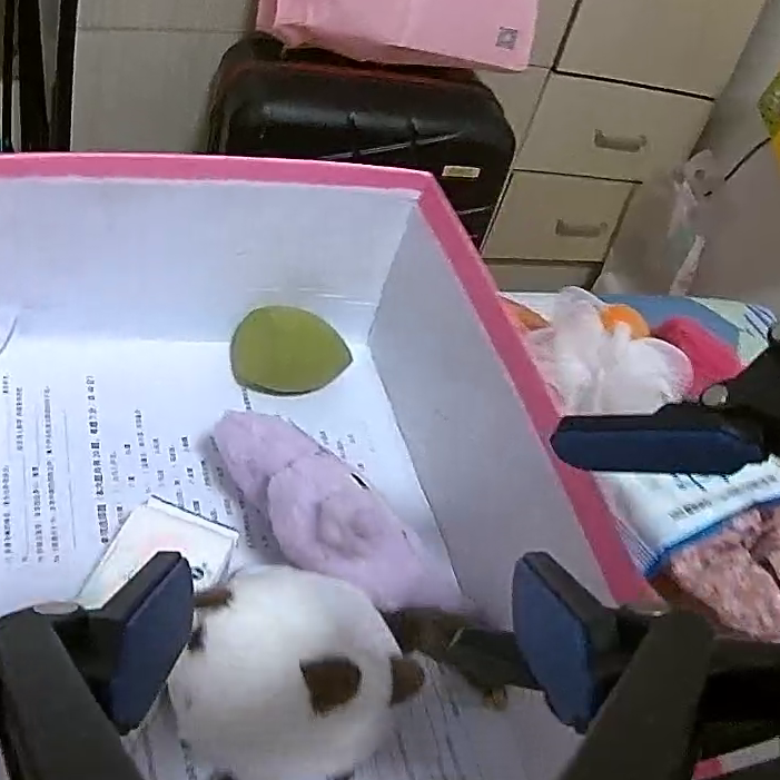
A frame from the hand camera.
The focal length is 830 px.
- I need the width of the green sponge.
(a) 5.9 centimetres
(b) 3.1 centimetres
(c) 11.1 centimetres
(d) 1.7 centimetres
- (a) 5.9 centimetres
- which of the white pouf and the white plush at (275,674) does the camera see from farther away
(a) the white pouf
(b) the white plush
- (a) the white pouf
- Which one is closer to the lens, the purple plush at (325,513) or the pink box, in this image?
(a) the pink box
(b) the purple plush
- (b) the purple plush
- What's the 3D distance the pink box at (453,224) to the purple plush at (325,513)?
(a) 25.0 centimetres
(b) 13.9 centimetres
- (b) 13.9 centimetres
